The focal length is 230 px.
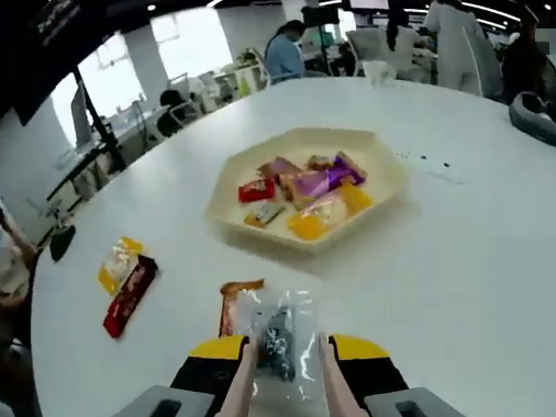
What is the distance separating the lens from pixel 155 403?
42 mm

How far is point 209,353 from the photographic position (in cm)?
7.6

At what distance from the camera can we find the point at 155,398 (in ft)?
0.14

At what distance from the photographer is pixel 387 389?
0.170 feet

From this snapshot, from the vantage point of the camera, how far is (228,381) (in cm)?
6.0

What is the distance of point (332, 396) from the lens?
56 millimetres

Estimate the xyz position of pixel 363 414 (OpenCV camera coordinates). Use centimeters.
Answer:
(2.3, 5.6, 4.2)

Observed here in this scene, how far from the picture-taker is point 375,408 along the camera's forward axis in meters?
0.04

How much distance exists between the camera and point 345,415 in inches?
1.69

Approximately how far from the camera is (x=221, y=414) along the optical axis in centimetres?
4.3
